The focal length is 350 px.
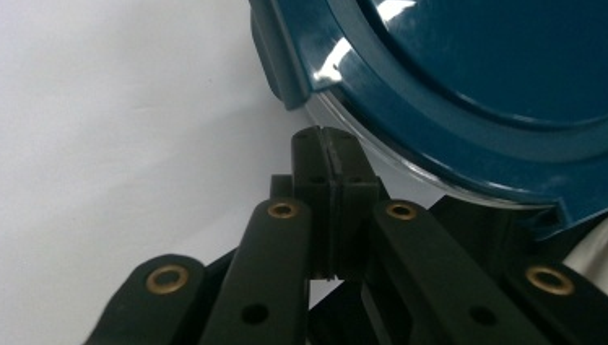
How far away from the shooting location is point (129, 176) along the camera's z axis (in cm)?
12.9

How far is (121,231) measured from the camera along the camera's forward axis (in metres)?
0.125

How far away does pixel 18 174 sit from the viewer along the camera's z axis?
0.121m

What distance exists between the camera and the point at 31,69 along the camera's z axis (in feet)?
0.427

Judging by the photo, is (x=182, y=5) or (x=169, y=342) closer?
(x=169, y=342)

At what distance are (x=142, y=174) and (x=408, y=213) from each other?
10.0 cm

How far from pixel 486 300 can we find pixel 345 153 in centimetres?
5.4

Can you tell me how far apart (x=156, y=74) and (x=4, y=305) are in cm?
9.5

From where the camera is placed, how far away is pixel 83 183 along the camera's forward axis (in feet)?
0.412

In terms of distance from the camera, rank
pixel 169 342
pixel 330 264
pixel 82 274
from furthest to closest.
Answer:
pixel 82 274 → pixel 330 264 → pixel 169 342

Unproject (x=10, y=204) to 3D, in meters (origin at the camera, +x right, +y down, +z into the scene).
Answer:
(-0.102, 0.011, 0.119)

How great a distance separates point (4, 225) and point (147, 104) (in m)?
0.063

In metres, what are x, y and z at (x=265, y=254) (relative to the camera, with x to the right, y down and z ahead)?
(-0.007, 0.015, 0.064)

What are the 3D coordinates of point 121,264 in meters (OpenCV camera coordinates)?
(-0.065, 0.032, 0.123)

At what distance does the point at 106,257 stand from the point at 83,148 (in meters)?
0.041

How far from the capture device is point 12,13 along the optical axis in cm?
13.3

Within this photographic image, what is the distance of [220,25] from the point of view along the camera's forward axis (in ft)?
0.493

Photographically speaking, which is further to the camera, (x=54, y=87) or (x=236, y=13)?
(x=236, y=13)

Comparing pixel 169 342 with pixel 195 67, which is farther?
pixel 195 67

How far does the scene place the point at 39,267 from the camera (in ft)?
0.383

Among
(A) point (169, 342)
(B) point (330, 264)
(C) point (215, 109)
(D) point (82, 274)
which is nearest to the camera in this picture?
(A) point (169, 342)

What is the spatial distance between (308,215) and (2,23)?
14.6 cm

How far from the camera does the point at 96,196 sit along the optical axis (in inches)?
4.94
